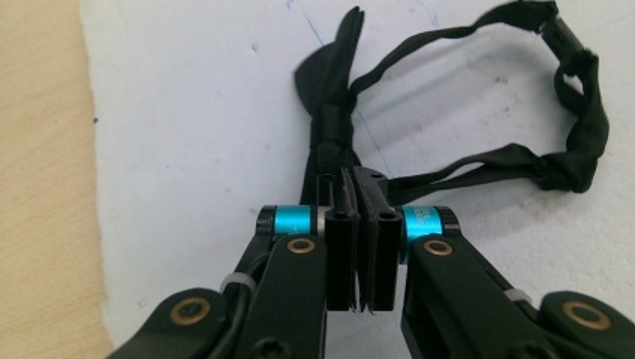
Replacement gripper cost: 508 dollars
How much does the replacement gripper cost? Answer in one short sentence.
The replacement gripper costs 508 dollars.
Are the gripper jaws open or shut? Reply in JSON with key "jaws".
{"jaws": "shut"}
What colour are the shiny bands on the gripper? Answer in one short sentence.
The shiny bands are bright blue.
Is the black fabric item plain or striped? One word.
Plain
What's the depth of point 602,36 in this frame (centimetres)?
Depth: 13.8 centimetres.
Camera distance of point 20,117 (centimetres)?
Its depth is about 22.0 centimetres.
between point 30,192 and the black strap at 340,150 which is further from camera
Point 30,192 lies farther out.
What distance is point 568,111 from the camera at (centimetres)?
13.1 centimetres, roughly.
